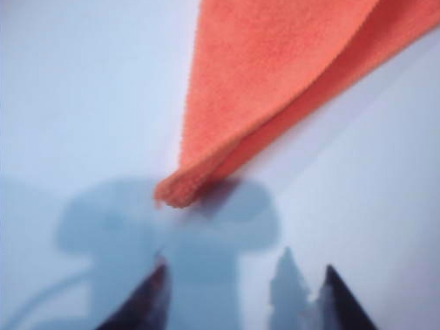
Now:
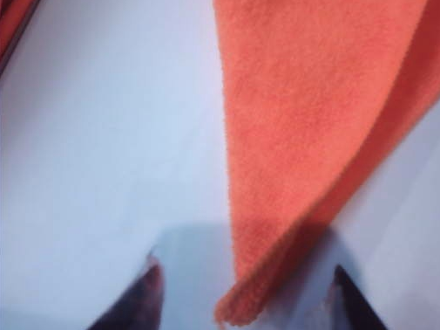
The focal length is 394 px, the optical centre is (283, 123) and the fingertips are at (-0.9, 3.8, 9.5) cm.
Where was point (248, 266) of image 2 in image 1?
[192, 159]
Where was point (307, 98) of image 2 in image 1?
[276, 28]
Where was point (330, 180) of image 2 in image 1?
[280, 104]
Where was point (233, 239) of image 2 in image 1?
[183, 137]
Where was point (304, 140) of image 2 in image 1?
[265, 66]
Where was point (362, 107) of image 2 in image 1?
[323, 49]
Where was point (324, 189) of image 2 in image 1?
[273, 110]
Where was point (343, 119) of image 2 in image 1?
[304, 55]
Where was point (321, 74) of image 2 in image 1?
[294, 10]
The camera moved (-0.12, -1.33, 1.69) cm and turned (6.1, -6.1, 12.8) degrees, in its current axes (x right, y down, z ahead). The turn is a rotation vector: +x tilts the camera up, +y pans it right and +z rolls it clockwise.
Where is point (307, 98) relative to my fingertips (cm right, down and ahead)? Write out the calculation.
In image 1: (276, 28)
Lens distortion: small
Without the rotation = (276, 28) rotated by (-6.1, 6.1, -12.8) degrees = (302, 70)
Disparity in y = 70 - 98 = -28 px
Pixels from centre = 70 - 123 = -53 px
Depth = (focal length * move down - pixels from centre * move ahead) / disparity = (394 * (-1.33) - (-53) * 1.69) / (-28) = (-524.02 - (-89.57)) / (-28) = -434.45 / (-28) = 15.5 cm
Right of the camera = (x - centre x) * depth / focal length = (307 - 283) * 15.5 / 394 = 0.9 cm
Down from the camera = (y - centre y) * depth / focal length = (98 - 123) * 15.5 / 394 = -1.0 cm
Offset = (right, down, depth) - fingertips = (0.9, -1.0, 15.5) - (-0.9, 3.8, 9.5) = (1.8, -4.8, 6.0) cm
Between the fingers? no
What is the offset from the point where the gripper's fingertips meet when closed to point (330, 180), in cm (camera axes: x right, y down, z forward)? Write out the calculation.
In image 1: (280, 104)
Lens distortion: small
Without the rotation = (280, 104) rotated by (-6.1, 6.1, -12.8) degrees = (322, 142)
Disparity in y = 142 - 180 = -38 px
Pixels from centre = 142 - 123 = 19 px
Depth = (focal length * move down - pixels from centre * move ahead) / disparity = (394 * (-1.33) - 19 * 1.69) / (-38) = (-524.02 - 32.11) / (-38) = -556.13 / (-38) = 14.6 cm
Right of the camera = (x - centre x) * depth / focal length = (330 - 283) * 14.6 / 394 = 1.7 cm
Down from the camera = (y - centre y) * depth / focal length = (180 - 123) * 14.6 / 394 = 2.1 cm
Offset = (right, down, depth) - fingertips = (1.7, 2.1, 14.6) - (-0.9, 3.8, 9.5) = (2.6, -1.7, 5.1) cm
Between the fingers? no
